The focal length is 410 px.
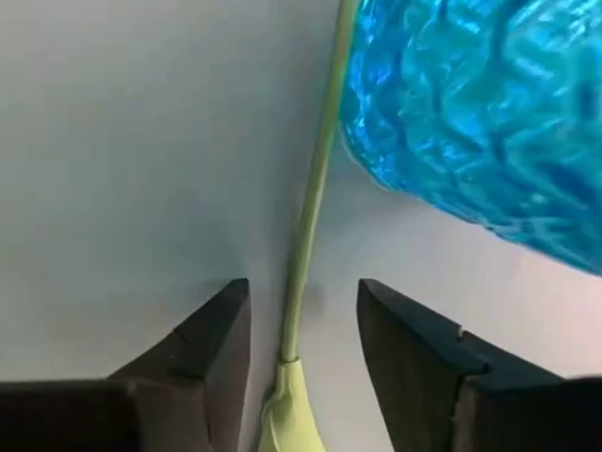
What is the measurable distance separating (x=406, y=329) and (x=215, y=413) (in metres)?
0.038

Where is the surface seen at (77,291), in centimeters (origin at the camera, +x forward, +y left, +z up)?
(9.5, 5.4, -1.6)

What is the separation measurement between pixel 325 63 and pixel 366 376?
9.0 centimetres

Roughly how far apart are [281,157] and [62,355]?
74 millimetres

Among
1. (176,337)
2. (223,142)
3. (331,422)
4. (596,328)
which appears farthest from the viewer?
(596,328)

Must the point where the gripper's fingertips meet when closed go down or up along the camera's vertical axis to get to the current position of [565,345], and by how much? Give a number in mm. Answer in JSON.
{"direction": "down", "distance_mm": 23}

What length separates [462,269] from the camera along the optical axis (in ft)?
0.408

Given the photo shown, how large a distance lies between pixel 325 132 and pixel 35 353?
90 mm

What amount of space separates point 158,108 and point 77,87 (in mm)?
17

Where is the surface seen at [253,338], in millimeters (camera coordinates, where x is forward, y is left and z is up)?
(110, 13, -31)

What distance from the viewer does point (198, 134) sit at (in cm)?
9.3

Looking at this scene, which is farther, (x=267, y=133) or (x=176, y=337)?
(x=267, y=133)

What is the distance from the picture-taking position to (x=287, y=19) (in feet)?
0.299

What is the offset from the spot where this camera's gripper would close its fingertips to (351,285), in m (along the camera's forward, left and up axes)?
(0.005, -0.011, 0.002)

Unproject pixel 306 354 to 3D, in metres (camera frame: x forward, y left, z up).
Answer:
(0.117, -0.001, -0.037)

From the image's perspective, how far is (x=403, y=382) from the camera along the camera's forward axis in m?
0.080

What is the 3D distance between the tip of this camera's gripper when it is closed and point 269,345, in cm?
2.0

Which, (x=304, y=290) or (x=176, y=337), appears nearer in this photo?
(x=176, y=337)

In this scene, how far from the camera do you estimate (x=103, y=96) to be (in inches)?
3.37

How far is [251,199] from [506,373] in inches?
2.49

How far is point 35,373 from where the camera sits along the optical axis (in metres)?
0.098

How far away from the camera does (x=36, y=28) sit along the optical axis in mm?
79

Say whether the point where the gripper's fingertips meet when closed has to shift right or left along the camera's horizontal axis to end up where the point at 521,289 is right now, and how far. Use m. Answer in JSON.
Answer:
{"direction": "right", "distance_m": 0.067}

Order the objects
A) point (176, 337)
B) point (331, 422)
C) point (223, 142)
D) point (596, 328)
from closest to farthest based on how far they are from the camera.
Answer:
point (176, 337) → point (223, 142) → point (331, 422) → point (596, 328)

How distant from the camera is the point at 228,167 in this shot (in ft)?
0.316

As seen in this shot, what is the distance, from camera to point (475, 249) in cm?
12.4

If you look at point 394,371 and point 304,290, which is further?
point 304,290
